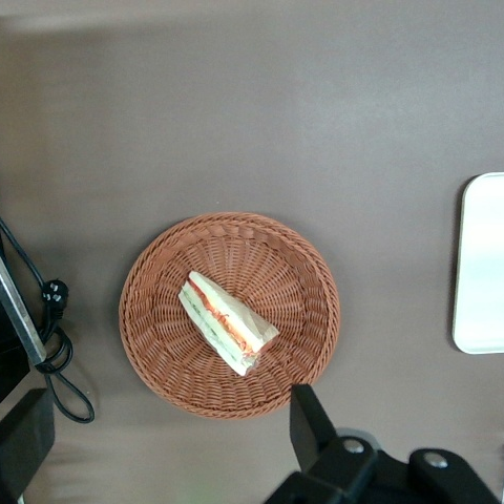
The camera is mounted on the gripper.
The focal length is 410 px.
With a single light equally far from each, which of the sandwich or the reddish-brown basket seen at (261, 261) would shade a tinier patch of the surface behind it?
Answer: the sandwich
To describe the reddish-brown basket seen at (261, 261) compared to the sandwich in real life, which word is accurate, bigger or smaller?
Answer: bigger
